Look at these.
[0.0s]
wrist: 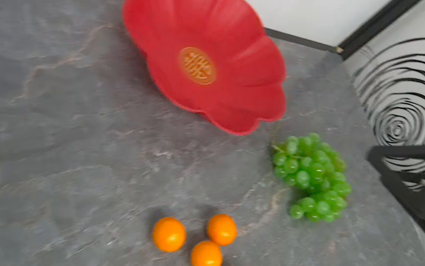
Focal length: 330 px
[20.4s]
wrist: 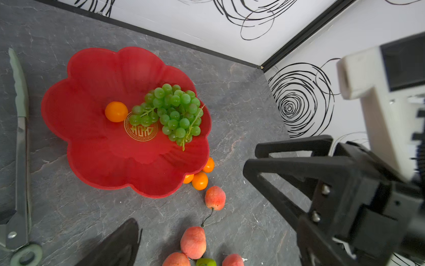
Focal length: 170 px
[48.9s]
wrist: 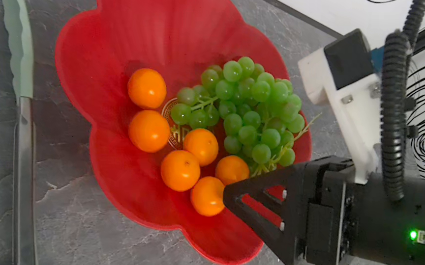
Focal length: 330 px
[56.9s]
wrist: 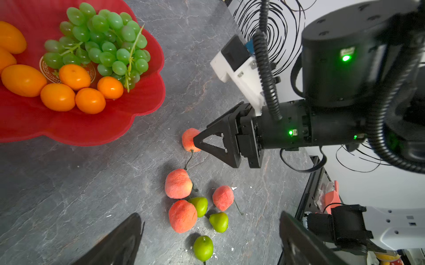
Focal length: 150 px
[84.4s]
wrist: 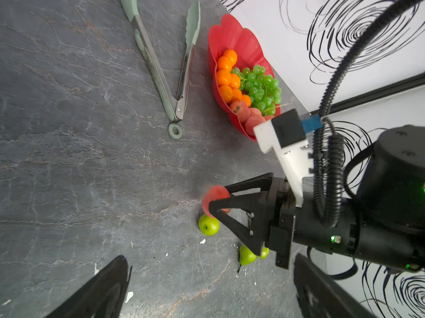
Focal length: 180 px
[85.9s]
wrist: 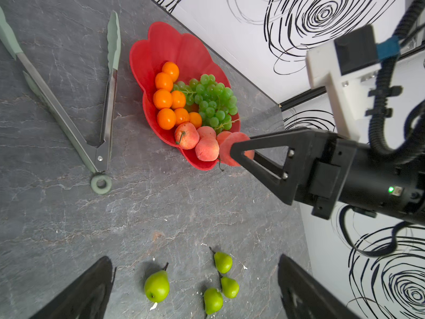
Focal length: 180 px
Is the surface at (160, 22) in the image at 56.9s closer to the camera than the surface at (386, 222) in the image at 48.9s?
no
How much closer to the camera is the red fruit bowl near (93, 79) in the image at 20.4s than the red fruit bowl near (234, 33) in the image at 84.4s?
10.5 centimetres
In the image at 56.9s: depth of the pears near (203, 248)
22.5 centimetres
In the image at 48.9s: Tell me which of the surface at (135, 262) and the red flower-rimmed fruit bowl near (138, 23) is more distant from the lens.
the red flower-rimmed fruit bowl near (138, 23)
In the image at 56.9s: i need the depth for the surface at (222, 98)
39.8 centimetres
